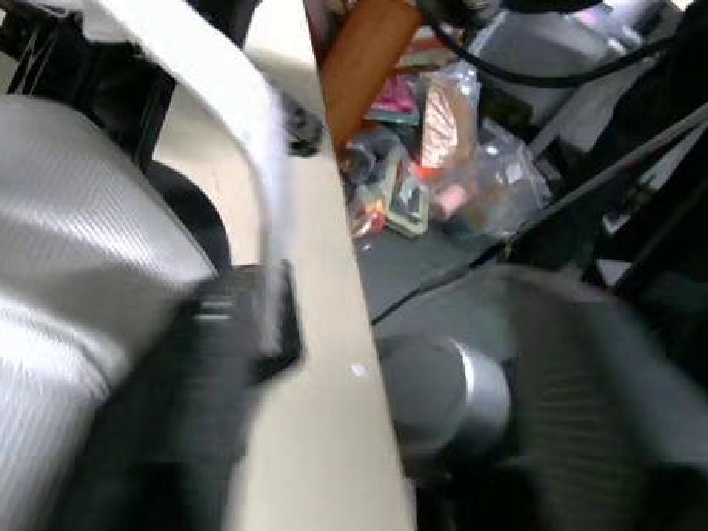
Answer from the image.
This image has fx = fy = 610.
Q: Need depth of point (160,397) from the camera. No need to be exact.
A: ~6 centimeters.
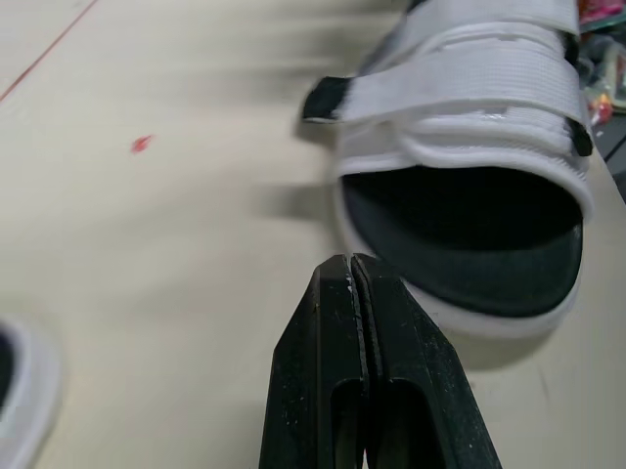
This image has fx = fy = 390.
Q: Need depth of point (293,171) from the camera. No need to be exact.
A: ~19 centimeters.
